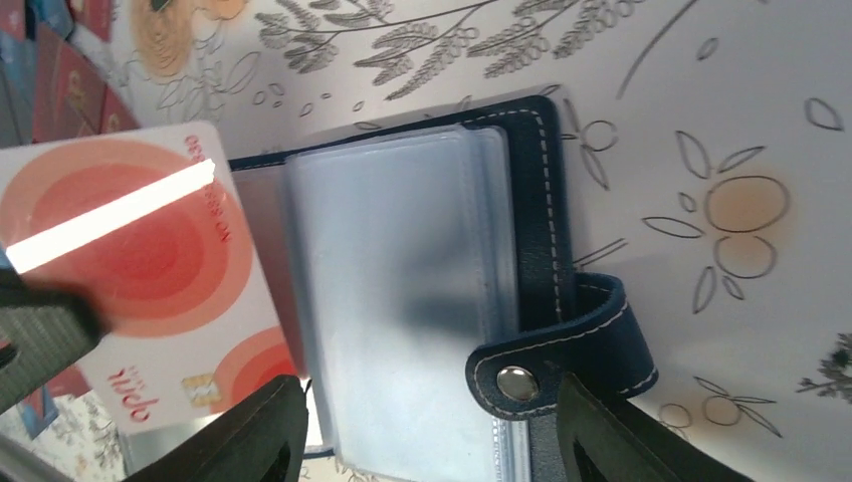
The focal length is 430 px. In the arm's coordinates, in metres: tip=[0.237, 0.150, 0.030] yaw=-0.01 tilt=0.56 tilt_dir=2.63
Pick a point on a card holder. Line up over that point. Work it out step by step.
Card holder: pixel (515, 330)
Where the gripper would land: (457, 379)
Gap right in the picture: about 0.012 m
Gap up in the picture: about 0.011 m
Picture right, in the arm's axes = (cos(yaw), sin(yaw)) = (cos(-0.01), sin(-0.01)) = (1.000, -0.010)
Picture up, in the arm's axes = (-sin(yaw), cos(yaw)) = (0.010, 1.000)
Move = gap right * picture right + gap up * picture up = 0.012 * (1.000, -0.010) + 0.011 * (0.010, 1.000) = (0.012, 0.011) m
Goal = tip + move = (0.237, 0.150) + (0.012, 0.011) = (0.249, 0.161) m
Distance to move = sqrt(0.012^2 + 0.011^2) = 0.016 m
Already lined up (within 0.02 m)? 0.016 < 0.02, so yes
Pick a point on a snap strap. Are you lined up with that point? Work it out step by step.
Snap strap: pixel (593, 346)
Where the gripper would land: (457, 379)
Gap right in the picture: about 0.030 m
Gap up in the picture: about 0.013 m
Picture right, in the arm's axes = (cos(yaw), sin(yaw)) = (cos(-0.01), sin(-0.01)) = (1.000, -0.010)
Picture up, in the arm's axes = (-sin(yaw), cos(yaw)) = (0.010, 1.000)
Move = gap right * picture right + gap up * picture up = 0.030 * (1.000, -0.010) + 0.013 * (0.010, 1.000) = (0.030, 0.013) m
Goal = tip + move = (0.237, 0.150) + (0.030, 0.013) = (0.267, 0.163) m
Distance to move = sqrt(0.030^2 + 0.013^2) = 0.033 m
Lined up (within 0.02 m)? 0.033 >= 0.02, so no
